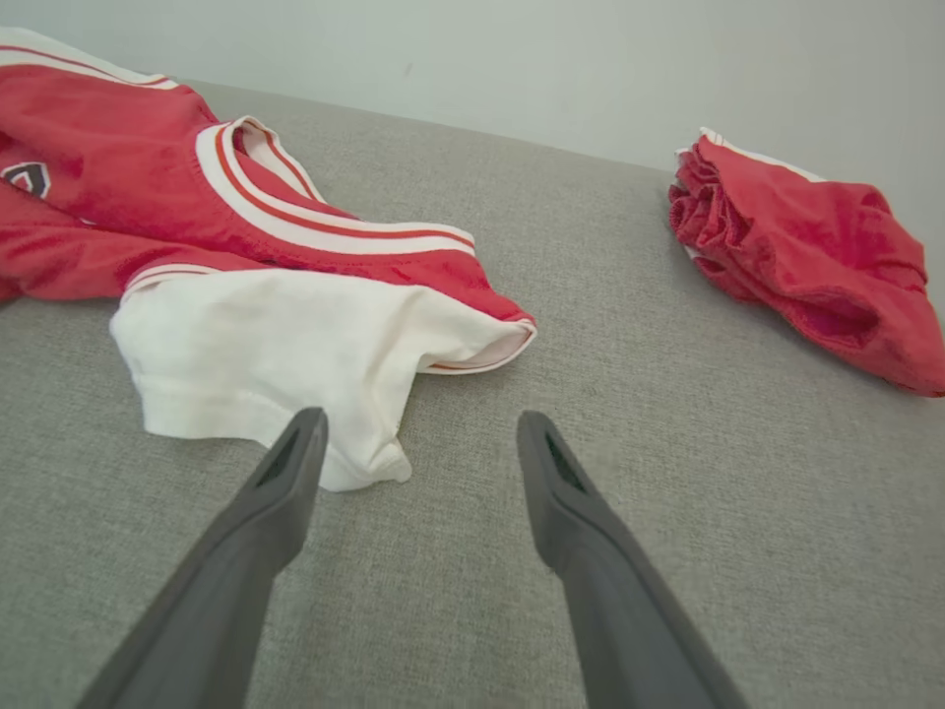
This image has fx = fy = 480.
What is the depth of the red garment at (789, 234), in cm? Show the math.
Actual size ≈ 15.9 cm
Edges: (678, 171), (937, 318)
Apparent size = √((937 − 678)² + (318 − 171)²) = 298 px
Depth = focal length × actual size ÷ apparent size = 480 × 15.9 ÷ 298 = 25.6 cm
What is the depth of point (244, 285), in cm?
15.6
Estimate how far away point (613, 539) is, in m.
0.074
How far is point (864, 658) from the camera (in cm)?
15.2
